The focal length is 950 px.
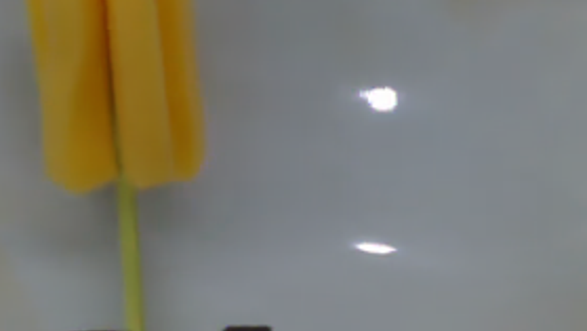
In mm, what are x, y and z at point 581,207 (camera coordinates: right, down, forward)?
(100, 14, 350)

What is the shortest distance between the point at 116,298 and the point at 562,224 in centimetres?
15.7

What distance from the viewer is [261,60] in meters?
0.319

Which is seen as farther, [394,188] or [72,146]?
[394,188]

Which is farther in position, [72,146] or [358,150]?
[358,150]

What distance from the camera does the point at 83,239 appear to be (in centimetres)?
31.2

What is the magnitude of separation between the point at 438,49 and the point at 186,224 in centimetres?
10.5

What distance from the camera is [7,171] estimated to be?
0.304 metres

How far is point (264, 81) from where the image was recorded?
0.320 metres

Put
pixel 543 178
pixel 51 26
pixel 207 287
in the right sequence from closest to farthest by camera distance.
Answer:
pixel 51 26, pixel 207 287, pixel 543 178

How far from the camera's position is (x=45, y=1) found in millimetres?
263

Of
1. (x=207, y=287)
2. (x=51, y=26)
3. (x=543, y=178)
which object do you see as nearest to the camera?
(x=51, y=26)

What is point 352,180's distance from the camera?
331mm

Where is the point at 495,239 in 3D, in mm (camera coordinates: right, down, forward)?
(69, 25, 344)

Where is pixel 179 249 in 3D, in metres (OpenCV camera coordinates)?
(-0.038, 0.028, 0.320)

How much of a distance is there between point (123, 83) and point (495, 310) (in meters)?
0.160

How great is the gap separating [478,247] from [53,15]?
16.9cm

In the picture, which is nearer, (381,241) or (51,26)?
(51,26)

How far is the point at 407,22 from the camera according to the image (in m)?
0.329

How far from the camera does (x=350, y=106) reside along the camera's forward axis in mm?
328

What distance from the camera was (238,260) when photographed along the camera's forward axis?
1.065 feet

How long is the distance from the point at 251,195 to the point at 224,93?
0.116ft

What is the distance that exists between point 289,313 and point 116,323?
0.193 feet
